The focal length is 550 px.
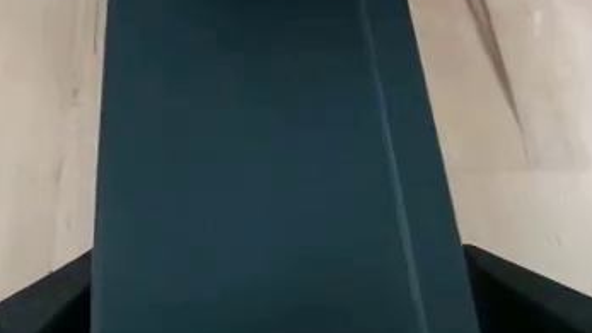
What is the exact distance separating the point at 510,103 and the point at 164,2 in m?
0.086

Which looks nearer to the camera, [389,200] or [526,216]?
[389,200]

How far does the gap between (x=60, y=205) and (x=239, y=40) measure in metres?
0.053

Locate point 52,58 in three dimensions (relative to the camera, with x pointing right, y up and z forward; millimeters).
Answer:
(-60, 26, 130)

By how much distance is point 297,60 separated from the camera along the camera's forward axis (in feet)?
0.329

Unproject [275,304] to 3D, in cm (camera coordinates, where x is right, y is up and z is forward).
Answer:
(-0.3, -2.1, 8.3)

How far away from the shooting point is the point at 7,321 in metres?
0.067

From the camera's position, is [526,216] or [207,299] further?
[526,216]

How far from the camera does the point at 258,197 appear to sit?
90mm

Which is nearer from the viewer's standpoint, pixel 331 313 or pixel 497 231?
pixel 331 313

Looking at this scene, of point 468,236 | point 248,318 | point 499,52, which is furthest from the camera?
point 499,52

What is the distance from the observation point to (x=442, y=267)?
0.087m

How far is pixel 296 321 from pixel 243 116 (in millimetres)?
35

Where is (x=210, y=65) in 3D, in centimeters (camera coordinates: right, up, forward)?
(-1.5, 1.8, 9.8)

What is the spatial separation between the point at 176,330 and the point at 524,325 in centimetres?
5.2

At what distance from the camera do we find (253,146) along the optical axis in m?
0.093

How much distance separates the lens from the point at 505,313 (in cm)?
9.0

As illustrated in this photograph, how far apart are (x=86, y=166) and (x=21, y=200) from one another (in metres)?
0.015

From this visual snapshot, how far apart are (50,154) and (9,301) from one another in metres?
0.053

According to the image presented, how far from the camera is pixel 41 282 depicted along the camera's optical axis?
0.263 feet

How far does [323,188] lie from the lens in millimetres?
92

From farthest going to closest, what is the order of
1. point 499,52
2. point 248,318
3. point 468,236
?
point 499,52 > point 468,236 > point 248,318

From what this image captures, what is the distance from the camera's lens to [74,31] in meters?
0.135
